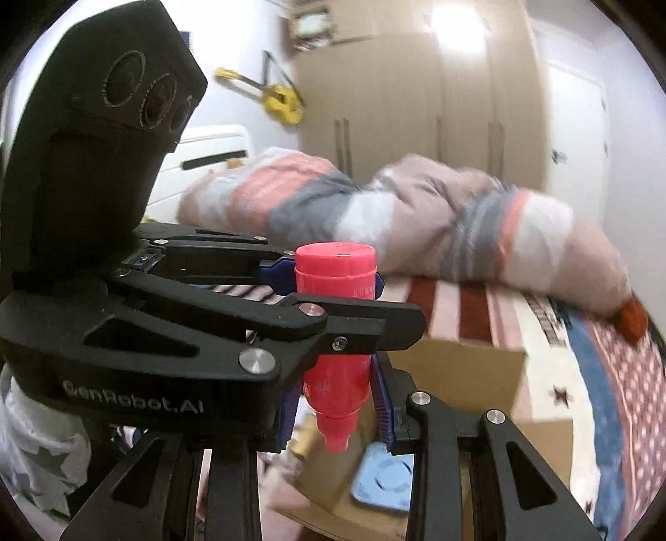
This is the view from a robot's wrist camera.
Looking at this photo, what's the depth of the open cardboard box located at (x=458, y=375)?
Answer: 21.4cm
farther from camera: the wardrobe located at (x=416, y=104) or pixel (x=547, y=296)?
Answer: The wardrobe located at (x=416, y=104)
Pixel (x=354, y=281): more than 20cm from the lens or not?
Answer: No
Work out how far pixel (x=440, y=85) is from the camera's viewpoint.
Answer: 138.8cm
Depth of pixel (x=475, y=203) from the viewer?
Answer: 57.6cm
